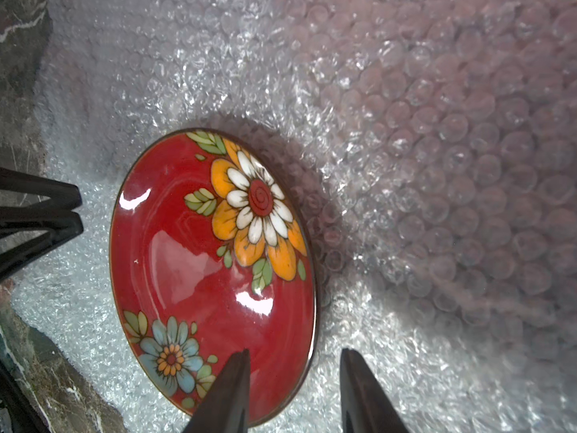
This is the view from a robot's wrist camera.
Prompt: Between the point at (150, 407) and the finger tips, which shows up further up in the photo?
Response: the finger tips

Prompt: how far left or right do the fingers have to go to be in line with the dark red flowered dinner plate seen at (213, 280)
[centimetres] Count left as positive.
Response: +4.8

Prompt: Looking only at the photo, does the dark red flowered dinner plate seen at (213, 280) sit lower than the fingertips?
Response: no

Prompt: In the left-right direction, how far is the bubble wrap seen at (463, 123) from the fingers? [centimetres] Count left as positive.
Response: -6.8

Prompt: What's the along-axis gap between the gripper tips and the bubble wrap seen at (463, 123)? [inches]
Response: 1.9

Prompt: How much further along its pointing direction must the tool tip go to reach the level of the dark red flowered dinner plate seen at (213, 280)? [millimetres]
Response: 66

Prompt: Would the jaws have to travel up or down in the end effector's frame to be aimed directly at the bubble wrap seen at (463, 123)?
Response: up

